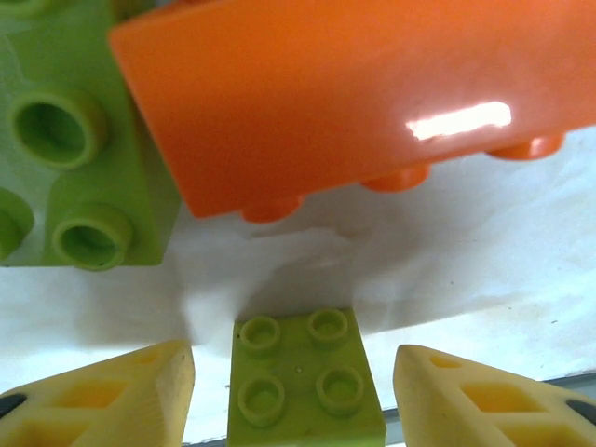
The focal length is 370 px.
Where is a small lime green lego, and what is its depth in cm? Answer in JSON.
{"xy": [303, 377], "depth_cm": 8.2}
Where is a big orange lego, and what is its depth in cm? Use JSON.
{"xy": [345, 93], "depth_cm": 3.3}
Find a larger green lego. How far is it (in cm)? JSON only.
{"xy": [75, 140], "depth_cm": 4.4}
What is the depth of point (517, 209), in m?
0.082
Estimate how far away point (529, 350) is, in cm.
11.5
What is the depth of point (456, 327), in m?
0.105
